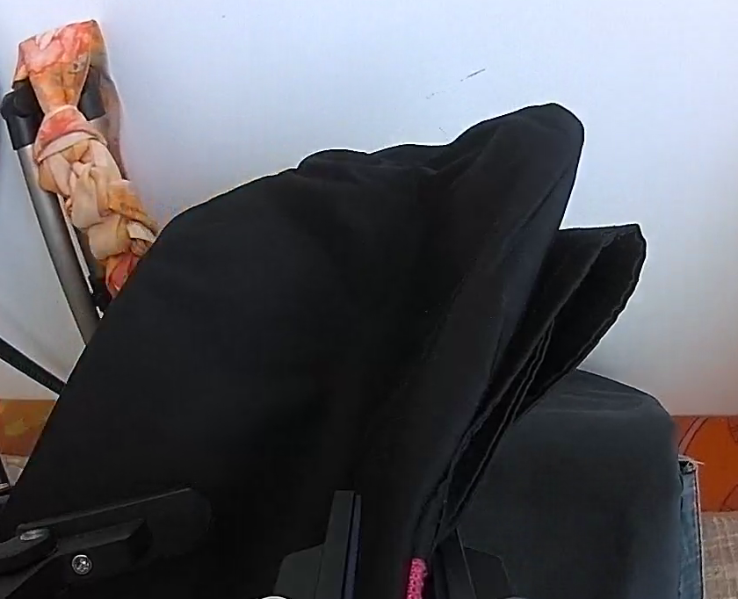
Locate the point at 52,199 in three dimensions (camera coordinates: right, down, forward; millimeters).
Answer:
(-182, -62, 272)

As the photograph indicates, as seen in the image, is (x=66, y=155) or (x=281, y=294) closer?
(x=281, y=294)

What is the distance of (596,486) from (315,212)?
0.480ft

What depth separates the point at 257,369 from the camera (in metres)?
0.151

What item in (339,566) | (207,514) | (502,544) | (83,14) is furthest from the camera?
(83,14)

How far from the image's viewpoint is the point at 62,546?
0.101 meters

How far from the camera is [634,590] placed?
0.148 meters

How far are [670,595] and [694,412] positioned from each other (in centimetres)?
22.2

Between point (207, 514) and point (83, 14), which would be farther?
point (83, 14)

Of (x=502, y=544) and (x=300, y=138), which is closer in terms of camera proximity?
(x=502, y=544)

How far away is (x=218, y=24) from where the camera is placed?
0.259 m

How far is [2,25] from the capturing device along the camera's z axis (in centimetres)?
27.4

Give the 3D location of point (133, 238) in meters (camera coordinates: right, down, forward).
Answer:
(-0.128, -0.036, 0.276)

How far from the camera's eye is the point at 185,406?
0.145 m

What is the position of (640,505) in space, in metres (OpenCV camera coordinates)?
(0.101, 0.074, 0.172)

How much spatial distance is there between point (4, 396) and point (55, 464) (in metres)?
0.546

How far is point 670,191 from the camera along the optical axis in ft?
0.826

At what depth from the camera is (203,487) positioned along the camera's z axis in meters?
0.135

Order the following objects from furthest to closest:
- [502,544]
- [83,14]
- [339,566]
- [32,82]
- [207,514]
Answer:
1. [83,14]
2. [32,82]
3. [502,544]
4. [207,514]
5. [339,566]

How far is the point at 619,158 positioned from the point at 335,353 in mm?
193

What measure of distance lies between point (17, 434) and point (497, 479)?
51.8 centimetres

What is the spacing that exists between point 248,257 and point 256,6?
165 millimetres

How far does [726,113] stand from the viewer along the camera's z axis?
0.219 m
